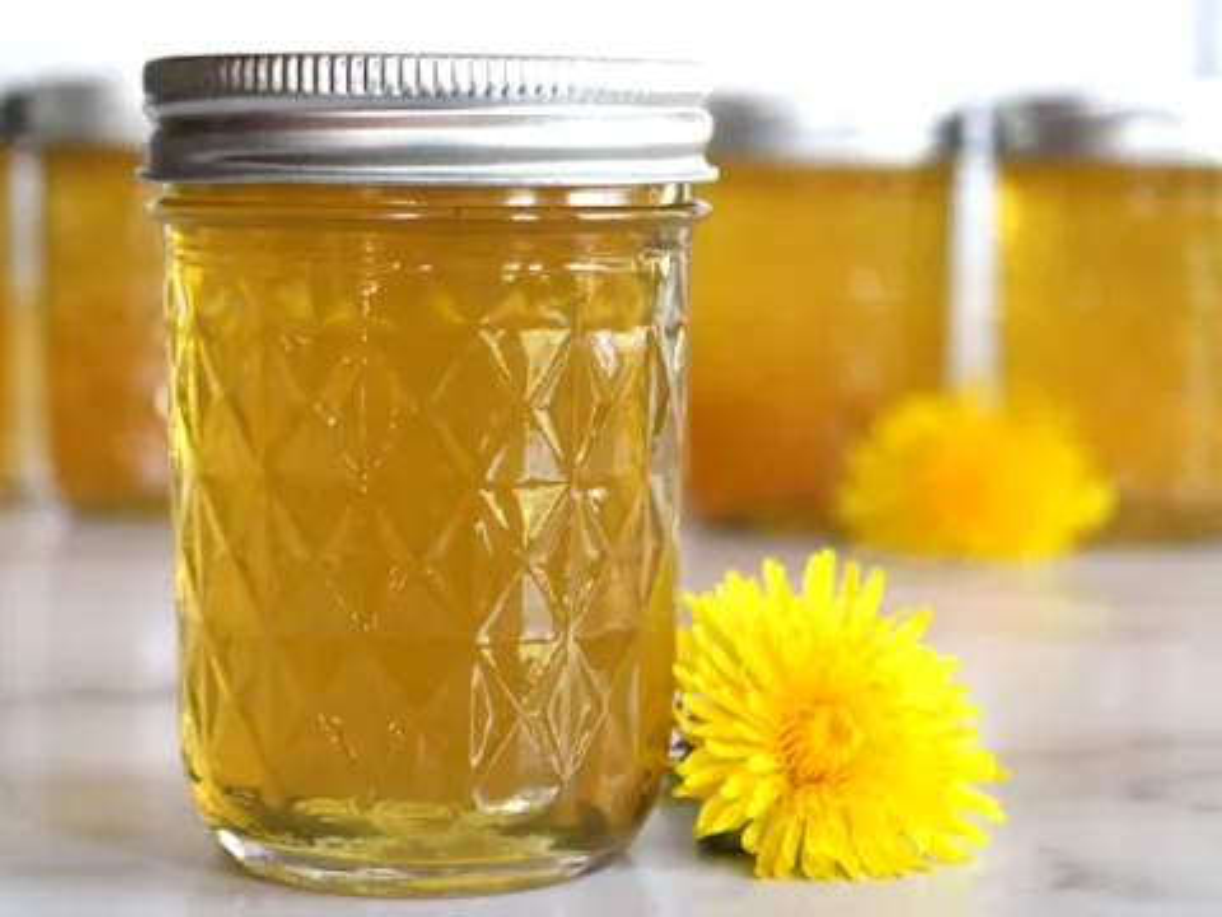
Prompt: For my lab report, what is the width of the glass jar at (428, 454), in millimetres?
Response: Around 60 millimetres, I'd say.

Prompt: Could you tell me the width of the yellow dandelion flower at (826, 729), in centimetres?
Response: Probably around 3.9 centimetres.

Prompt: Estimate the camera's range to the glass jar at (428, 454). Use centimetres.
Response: I'd say 39.3 centimetres.

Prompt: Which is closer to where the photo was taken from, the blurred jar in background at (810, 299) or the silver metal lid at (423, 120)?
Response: The silver metal lid, by the look of it.

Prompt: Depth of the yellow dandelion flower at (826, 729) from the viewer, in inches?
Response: The depth is 15.9 inches.

